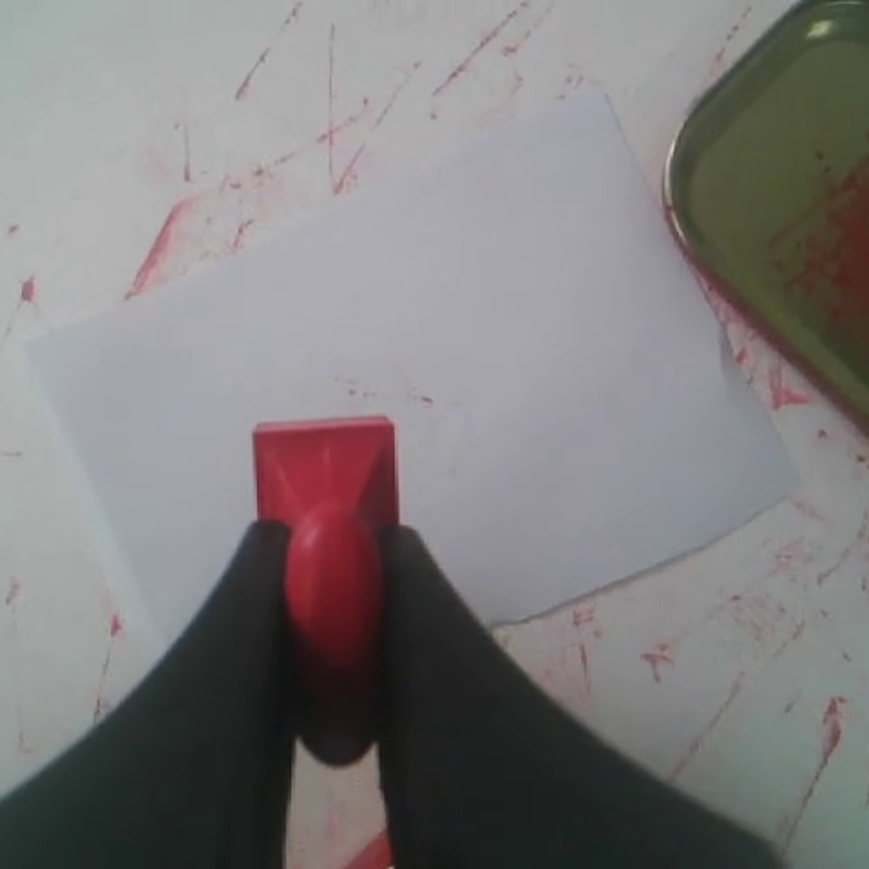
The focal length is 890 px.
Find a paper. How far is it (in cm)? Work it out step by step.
Position in the image: (506, 303)
Endpoints: (320, 218), (502, 622)
Size in pixels = sqrt((502 - 320)**2 + (622 - 218)**2) = 443 px
True size ~ 10.3 cm
Distance = focal length * true size / size in pixels = 890 * 10.3 / 443 = 20.7 cm
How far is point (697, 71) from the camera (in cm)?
21.8
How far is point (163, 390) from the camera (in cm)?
20.8
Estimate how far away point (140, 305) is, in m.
0.21
